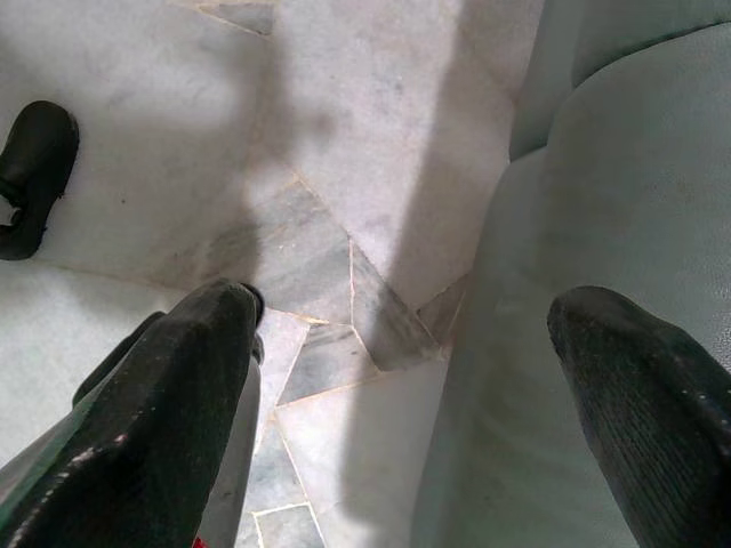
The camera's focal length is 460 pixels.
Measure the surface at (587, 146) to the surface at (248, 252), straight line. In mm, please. 451
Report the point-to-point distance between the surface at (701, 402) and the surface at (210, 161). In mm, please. 634
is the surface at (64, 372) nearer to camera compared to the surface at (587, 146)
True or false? False
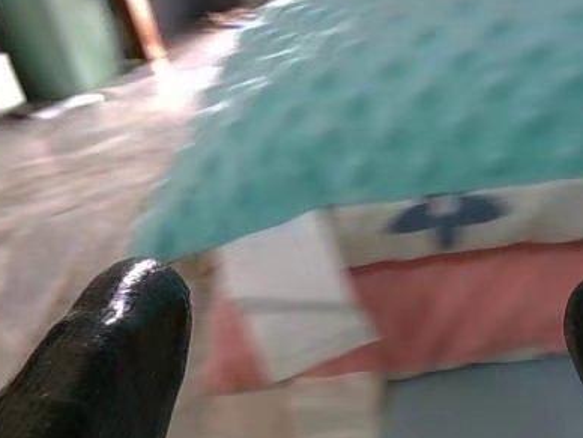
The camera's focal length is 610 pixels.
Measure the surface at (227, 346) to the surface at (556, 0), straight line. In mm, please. 193
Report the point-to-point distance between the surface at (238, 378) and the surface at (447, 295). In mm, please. 100
